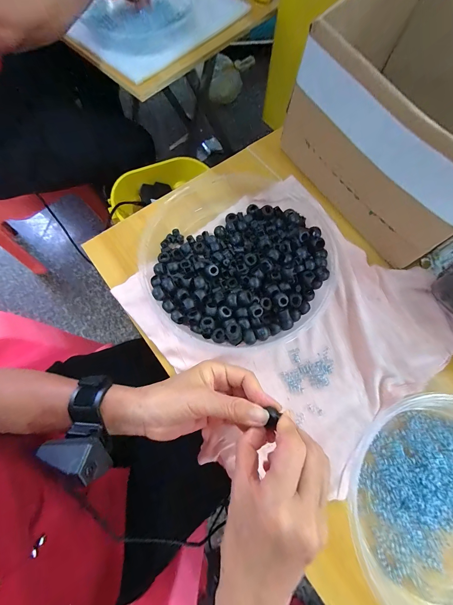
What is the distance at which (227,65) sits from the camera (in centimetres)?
116.9

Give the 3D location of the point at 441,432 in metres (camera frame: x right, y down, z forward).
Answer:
(0.230, 0.139, 0.268)

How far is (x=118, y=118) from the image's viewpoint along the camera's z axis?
62.3 centimetres

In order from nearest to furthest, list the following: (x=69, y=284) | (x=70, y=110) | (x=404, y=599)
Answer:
(x=404, y=599) → (x=70, y=110) → (x=69, y=284)

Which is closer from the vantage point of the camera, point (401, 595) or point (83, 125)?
point (401, 595)

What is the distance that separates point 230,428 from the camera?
0.272 m

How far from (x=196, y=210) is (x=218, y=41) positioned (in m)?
0.411

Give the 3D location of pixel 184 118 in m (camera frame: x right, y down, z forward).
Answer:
(-0.175, -0.764, 1.047)

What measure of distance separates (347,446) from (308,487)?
12.7 centimetres

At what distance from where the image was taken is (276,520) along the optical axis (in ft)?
0.523

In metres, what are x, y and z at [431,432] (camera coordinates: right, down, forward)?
(0.218, 0.139, 0.268)

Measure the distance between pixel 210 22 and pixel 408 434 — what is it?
83.2cm

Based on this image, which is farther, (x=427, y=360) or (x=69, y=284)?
(x=69, y=284)

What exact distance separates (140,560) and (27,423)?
418 millimetres

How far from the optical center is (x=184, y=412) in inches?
8.92

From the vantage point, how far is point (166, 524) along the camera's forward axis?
34.6 cm

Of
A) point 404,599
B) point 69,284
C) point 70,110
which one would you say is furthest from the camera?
point 69,284

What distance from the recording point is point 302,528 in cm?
15.7

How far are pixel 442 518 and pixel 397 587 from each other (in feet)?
0.246

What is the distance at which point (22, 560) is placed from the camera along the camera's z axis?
8.31 inches

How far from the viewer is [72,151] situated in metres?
0.606

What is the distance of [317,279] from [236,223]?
13.3 cm
